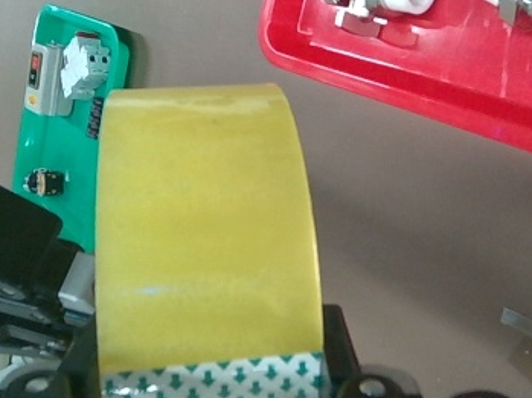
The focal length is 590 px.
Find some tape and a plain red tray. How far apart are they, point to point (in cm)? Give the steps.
Tape: at (209, 317), depth ≈ 13.0 cm
Plain red tray: at (453, 66), depth ≈ 42.0 cm
Difference in the image plane ≈ 16.9 cm
Depth difference = 42.0 - 13.0 = 29.0 cm
Distance = √(difference in the image plane² + depth difference²) = √(16.9² + 29.0²) = 33.6 cm
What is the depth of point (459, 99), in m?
0.406
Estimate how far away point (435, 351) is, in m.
0.428
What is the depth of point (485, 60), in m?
0.402
